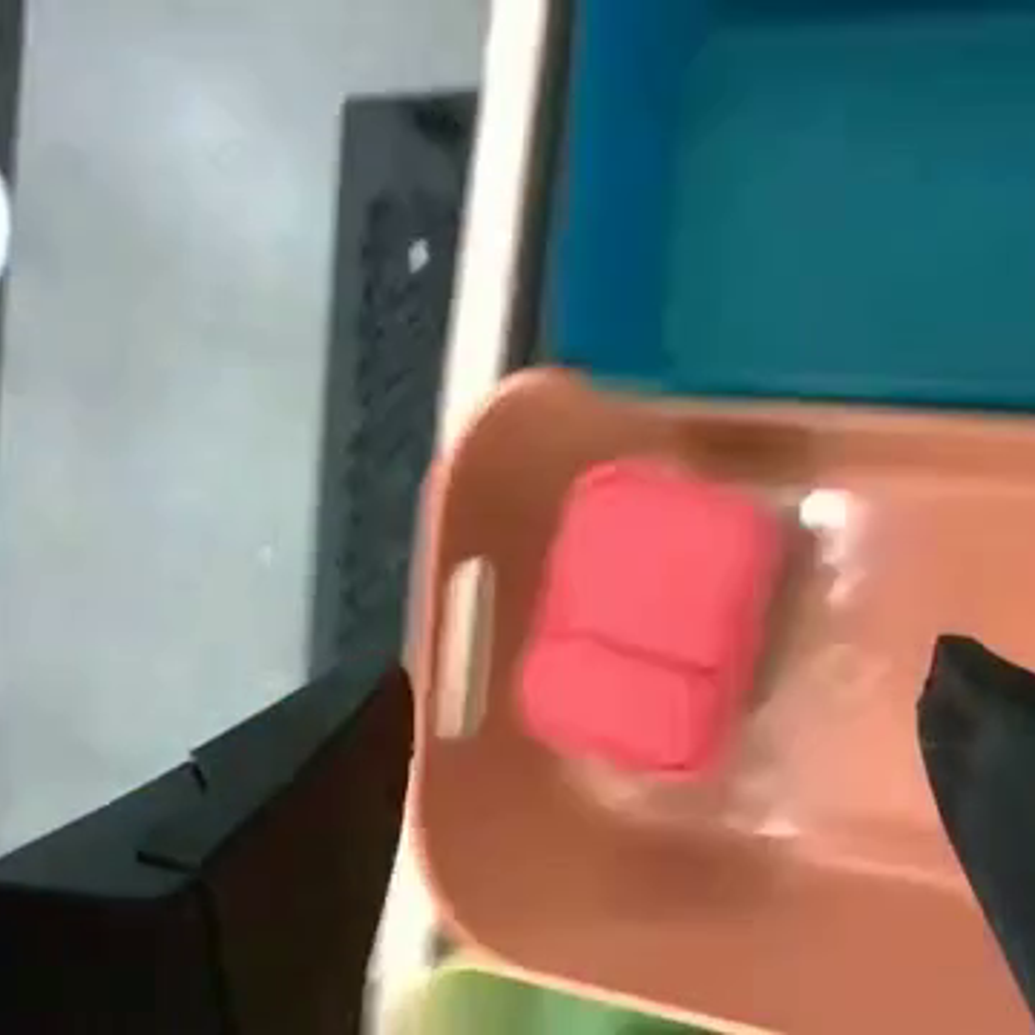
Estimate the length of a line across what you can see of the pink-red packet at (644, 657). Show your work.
Actual span: about 6.3 cm
Opposite edges: (608, 767), (704, 477)
Span in pixels = sqrt((704 - 608)^2 + (767 - 477)^2) = 305 px
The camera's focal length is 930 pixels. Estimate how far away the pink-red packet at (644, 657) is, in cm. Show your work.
Distance from the camera = focal length * actual span / span in pixels = 930 * 6.3 / 305 = 19.2 cm
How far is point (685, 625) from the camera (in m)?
0.187
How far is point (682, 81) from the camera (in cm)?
26.2
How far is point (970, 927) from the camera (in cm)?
23.8
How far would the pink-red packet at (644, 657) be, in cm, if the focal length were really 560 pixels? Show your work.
Distance from the camera = focal length * actual span / span in pixels = 560 * 6.3 / 305 = 11.6 cm
